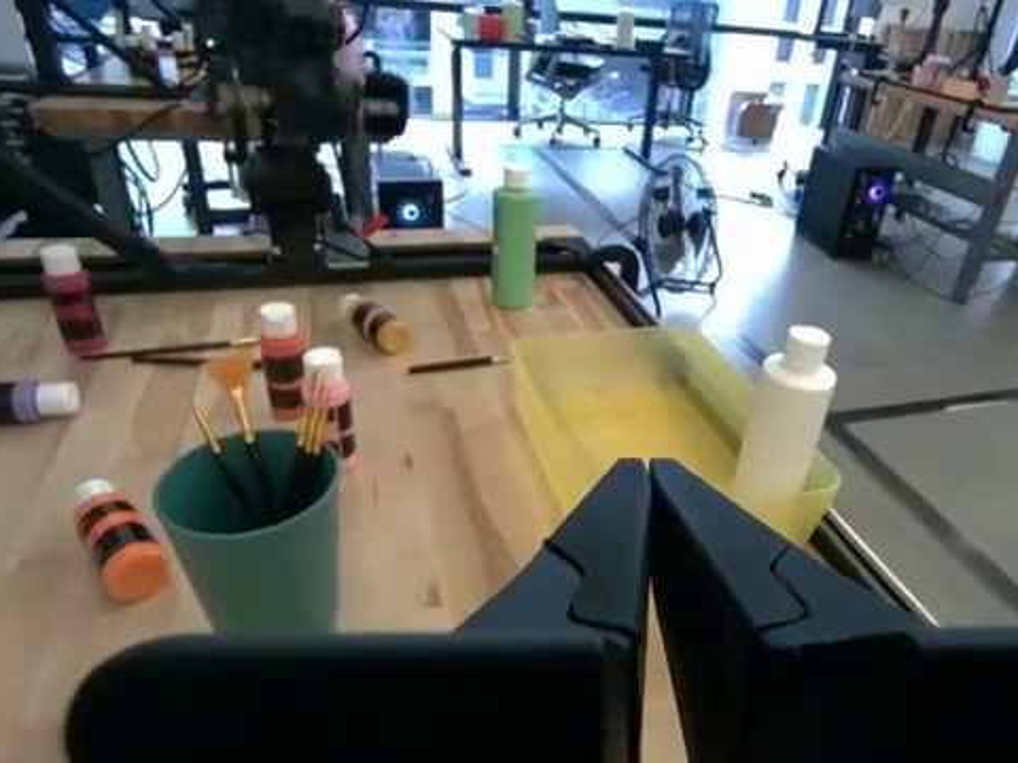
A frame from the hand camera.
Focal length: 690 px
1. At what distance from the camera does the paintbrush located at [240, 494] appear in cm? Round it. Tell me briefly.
Roughly 37 centimetres.
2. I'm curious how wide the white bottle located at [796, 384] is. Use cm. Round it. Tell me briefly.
I'd put it at 5 centimetres.
